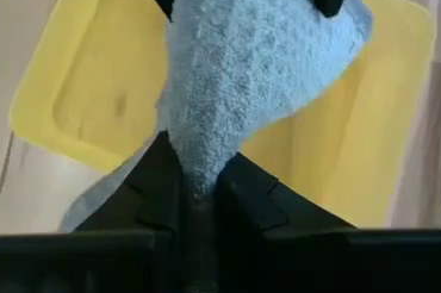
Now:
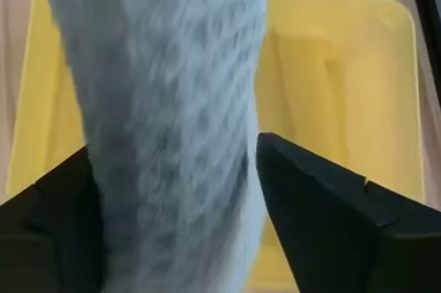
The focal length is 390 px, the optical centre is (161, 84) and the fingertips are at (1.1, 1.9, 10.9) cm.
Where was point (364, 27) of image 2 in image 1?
[393, 31]
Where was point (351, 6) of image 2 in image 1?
[390, 6]
